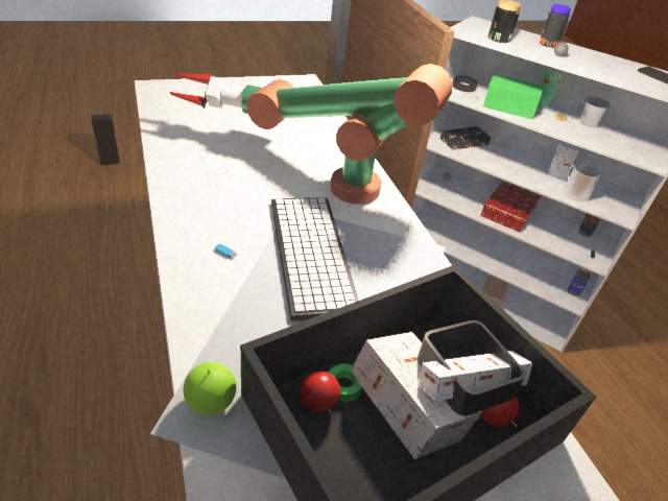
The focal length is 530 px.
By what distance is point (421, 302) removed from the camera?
2.993 ft

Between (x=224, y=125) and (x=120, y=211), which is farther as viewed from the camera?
(x=120, y=211)

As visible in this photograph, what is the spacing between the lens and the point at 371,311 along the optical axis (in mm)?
844

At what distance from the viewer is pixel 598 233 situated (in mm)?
2124

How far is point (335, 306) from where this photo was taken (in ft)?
3.156

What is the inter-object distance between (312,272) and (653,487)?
155.3cm

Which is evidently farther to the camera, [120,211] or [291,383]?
[120,211]

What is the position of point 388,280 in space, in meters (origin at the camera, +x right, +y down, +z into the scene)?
(0.108, 0.059, 1.050)

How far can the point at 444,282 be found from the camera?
912 millimetres

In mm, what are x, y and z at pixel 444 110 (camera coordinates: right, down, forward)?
(450, -574, 2169)

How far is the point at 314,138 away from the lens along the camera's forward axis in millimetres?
1454

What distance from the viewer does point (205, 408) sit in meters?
0.749

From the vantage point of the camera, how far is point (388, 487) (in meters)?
0.728

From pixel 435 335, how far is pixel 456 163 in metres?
1.662

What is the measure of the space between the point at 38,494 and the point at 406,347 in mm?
1363

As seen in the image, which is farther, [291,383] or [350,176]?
[350,176]

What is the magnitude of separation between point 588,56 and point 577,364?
1188 millimetres
